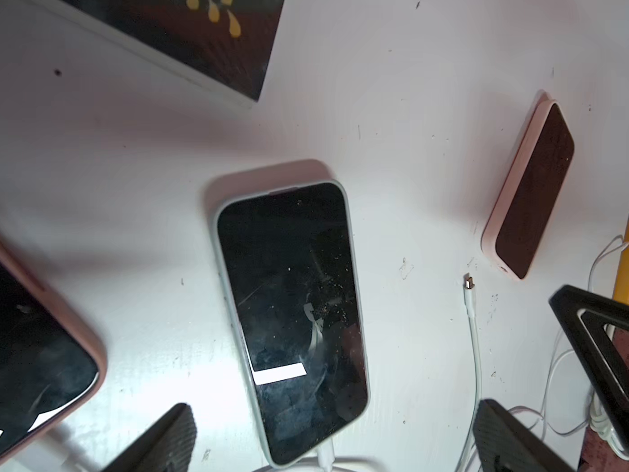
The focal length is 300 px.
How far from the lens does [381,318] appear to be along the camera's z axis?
0.691 ft

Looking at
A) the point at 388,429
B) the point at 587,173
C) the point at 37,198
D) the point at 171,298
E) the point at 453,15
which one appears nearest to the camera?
the point at 37,198

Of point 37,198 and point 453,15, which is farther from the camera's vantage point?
point 453,15

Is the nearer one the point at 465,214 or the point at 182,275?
the point at 182,275

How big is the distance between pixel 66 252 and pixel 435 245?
21.6cm

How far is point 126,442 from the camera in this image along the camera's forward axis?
14.2 centimetres

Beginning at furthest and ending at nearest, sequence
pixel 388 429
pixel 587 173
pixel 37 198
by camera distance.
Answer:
pixel 587 173 > pixel 388 429 > pixel 37 198

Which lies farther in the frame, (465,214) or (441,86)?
(465,214)

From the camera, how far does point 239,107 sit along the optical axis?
0.485ft

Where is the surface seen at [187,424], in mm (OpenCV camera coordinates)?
(-38, 53, 92)

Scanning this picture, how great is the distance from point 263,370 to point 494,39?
27.8 cm

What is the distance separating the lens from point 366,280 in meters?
0.199

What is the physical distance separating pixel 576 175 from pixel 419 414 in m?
0.308

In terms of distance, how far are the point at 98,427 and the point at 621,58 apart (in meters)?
0.583

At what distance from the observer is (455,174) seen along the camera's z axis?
0.227 m

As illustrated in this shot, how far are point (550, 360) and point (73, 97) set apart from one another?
0.497m

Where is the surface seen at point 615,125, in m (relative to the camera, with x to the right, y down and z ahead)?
(0.388, -0.132, 0.364)

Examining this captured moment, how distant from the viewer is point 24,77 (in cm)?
11.3

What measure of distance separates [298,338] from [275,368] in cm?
1.9

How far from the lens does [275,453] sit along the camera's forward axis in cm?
17.2

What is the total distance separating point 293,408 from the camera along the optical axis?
0.568ft

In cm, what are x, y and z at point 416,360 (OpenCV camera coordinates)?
(8.2, 9.4, 23.4)

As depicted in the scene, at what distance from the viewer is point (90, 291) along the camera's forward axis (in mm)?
129
